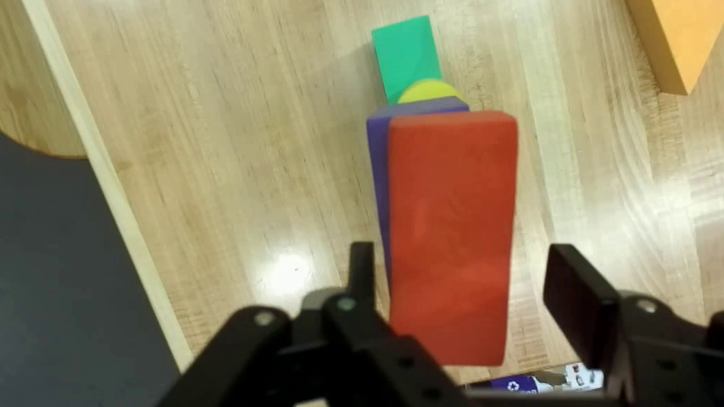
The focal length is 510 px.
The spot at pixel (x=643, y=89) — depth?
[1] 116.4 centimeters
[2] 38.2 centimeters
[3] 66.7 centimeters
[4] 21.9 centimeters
2

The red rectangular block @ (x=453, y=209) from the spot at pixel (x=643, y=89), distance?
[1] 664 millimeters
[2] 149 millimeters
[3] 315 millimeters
3

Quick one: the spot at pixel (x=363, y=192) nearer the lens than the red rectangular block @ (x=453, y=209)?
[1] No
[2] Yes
1

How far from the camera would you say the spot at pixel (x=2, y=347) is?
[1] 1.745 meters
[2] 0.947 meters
1

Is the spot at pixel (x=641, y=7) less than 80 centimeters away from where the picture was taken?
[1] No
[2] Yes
2

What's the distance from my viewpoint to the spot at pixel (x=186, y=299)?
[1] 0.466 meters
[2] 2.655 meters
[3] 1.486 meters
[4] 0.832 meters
1

